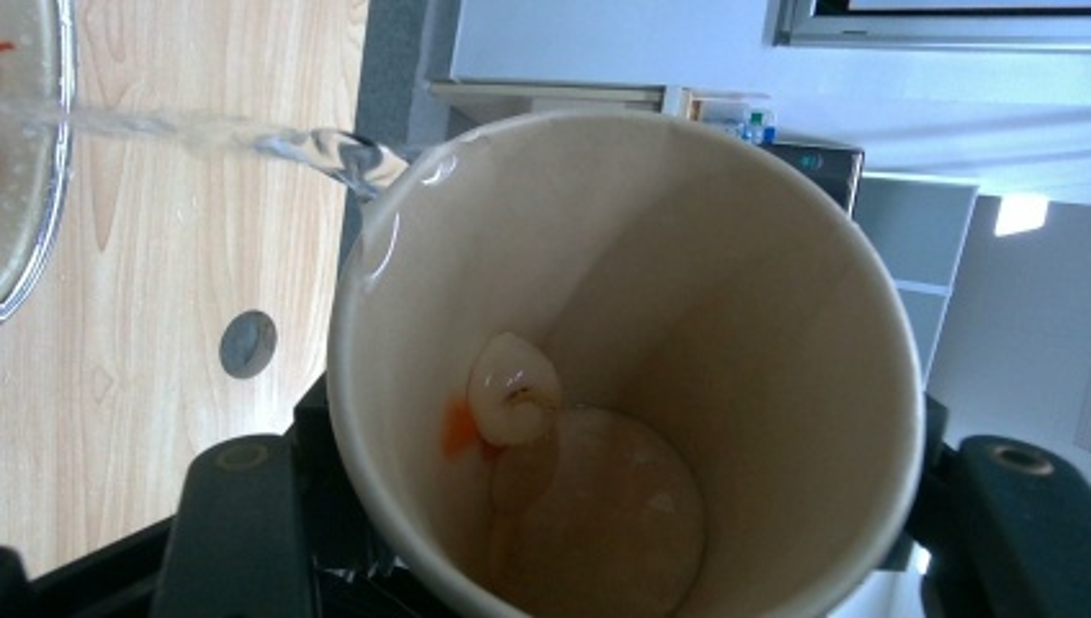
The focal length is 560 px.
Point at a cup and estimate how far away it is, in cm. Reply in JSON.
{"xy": [611, 235], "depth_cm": 11.5}
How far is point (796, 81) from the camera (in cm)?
128.4
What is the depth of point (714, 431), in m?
0.127
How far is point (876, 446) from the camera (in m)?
0.072
